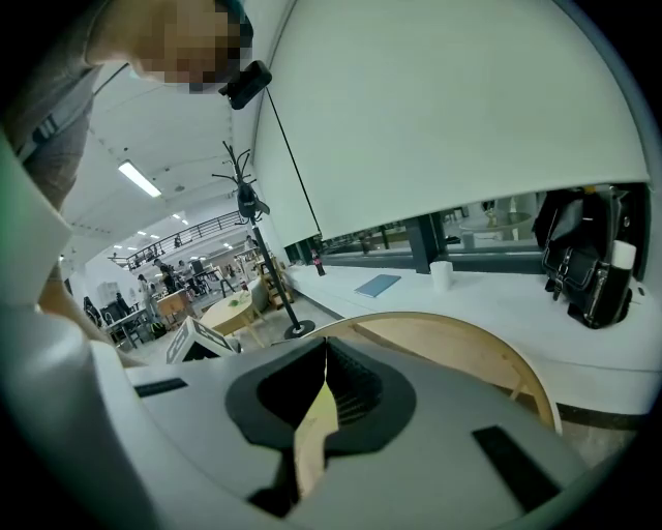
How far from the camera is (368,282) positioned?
86.2cm

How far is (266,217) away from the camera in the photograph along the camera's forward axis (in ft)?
9.412

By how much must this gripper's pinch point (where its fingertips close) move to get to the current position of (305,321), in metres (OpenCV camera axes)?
(-0.205, 0.513, 1.348)

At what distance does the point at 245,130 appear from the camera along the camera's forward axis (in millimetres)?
1788

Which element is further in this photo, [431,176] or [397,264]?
[397,264]

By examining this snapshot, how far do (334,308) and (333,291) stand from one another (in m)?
0.222

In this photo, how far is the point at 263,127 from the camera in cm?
155.3

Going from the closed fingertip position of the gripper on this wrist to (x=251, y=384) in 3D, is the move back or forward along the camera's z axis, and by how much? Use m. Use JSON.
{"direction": "back", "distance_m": 0.056}

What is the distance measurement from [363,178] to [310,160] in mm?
545

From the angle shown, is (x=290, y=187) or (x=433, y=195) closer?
(x=433, y=195)

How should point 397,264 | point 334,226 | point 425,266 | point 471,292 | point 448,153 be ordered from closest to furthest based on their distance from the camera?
1. point 448,153
2. point 471,292
3. point 425,266
4. point 397,264
5. point 334,226

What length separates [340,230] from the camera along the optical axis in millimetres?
1084

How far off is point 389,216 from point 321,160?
62.1 cm

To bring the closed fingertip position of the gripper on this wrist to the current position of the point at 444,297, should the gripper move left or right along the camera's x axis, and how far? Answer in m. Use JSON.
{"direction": "right", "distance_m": 0.429}

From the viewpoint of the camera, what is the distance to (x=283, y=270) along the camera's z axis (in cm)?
270.3

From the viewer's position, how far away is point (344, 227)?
102.9 cm

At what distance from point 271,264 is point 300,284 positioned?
0.727 metres

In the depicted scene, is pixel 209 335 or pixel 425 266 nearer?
pixel 209 335

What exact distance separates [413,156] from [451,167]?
150 mm

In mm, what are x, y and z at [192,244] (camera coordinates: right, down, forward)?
(-3724, -501, 3539)

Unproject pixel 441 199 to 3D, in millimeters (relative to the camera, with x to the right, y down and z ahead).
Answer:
(400, -224, 459)

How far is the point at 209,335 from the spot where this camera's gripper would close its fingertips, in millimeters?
142

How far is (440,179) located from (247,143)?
2953 mm

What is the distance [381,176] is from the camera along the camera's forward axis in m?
0.630

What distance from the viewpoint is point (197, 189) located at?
9.834 ft

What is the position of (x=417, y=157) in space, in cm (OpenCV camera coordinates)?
(32.7, -38.3, 46.2)

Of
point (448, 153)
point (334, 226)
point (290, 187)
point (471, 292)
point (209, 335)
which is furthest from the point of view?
point (290, 187)
